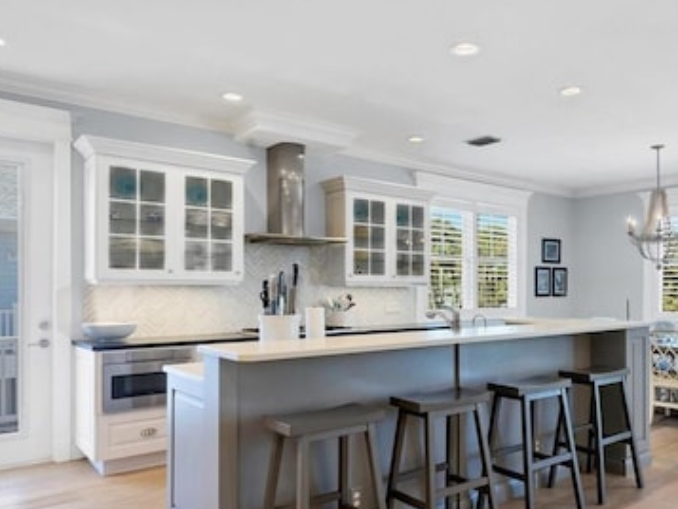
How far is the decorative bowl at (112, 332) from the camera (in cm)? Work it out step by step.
Opposite edges: (81, 331), (135, 331)
True size ≈ 37.5 cm
Apparent size = 135 - 81 = 54 px
Focal length ≈ 610 px
Distance from the camera = focal length · true size / apparent size = 610 · 37.5 / 54 = 423.6 cm
